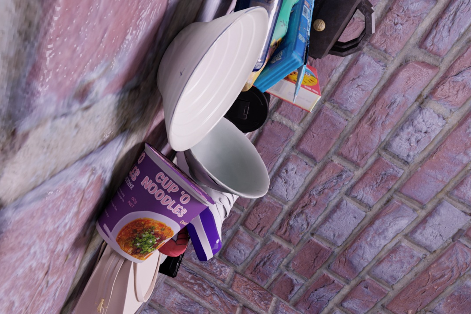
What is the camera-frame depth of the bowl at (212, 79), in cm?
44.4
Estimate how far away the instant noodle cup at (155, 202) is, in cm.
52.7
